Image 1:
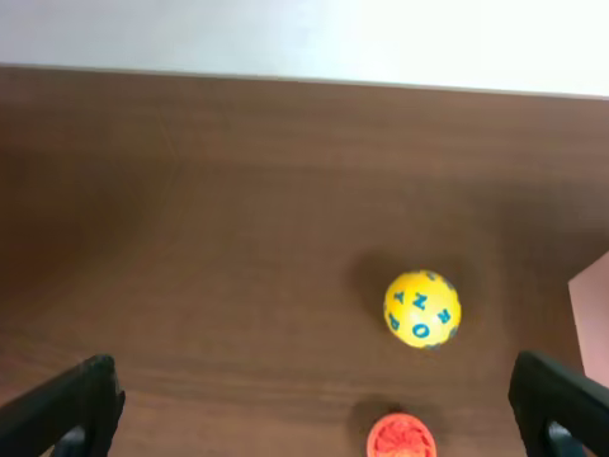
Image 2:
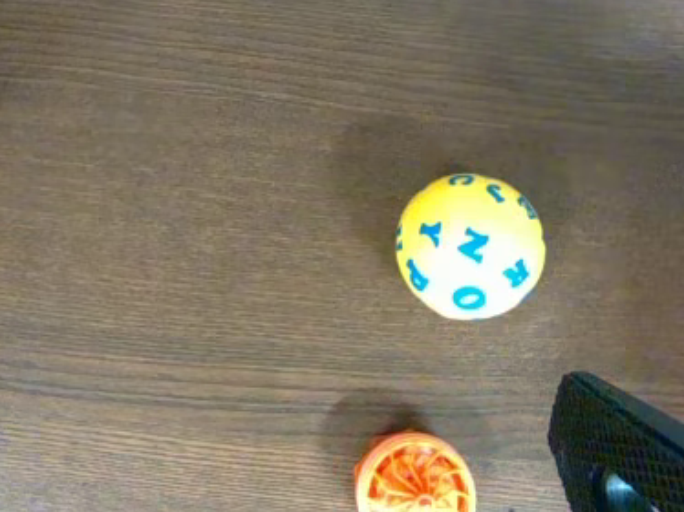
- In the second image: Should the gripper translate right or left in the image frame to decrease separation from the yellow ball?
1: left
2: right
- 2: right
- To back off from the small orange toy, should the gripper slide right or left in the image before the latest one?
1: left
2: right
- 1: left
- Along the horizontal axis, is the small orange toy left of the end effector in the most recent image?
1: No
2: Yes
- 1: No
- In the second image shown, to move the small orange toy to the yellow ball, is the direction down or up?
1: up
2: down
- 1: up
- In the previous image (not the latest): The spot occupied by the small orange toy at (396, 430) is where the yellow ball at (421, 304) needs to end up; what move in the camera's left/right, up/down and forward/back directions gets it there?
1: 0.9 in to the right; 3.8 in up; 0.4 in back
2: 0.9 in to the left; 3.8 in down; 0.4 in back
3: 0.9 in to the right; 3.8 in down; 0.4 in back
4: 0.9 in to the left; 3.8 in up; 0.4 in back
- 2: 0.9 in to the left; 3.8 in down; 0.4 in back
